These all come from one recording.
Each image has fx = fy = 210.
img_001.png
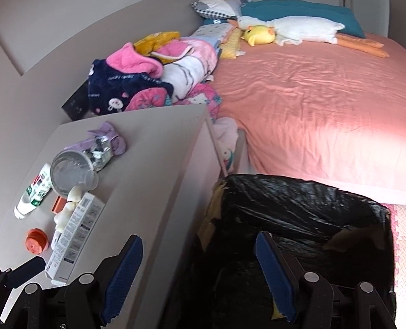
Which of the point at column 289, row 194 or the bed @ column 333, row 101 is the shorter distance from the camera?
The point at column 289, row 194 is the nearer one.
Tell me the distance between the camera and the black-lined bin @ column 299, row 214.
Its depth is about 33.9 cm.
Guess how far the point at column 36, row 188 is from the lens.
Its depth is about 31.1 cm.
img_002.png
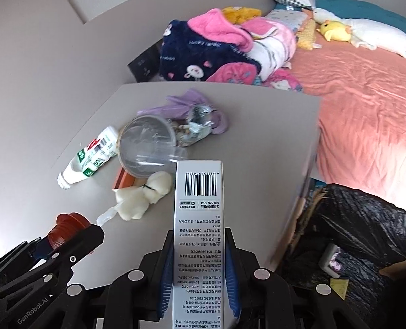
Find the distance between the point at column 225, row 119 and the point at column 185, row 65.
31.7 cm or so.
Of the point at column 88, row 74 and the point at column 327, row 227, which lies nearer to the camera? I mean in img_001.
Pretty sure it's the point at column 327, row 227.
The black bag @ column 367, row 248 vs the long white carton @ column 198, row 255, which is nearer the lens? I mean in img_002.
Pretty sure it's the long white carton.
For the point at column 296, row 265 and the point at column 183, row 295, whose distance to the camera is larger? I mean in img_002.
The point at column 296, row 265 is the more distant one.
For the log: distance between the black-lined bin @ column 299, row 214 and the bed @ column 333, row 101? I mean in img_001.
Straight line: 61.2 cm.
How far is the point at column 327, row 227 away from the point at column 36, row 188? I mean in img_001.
I'd say 58.6 cm.
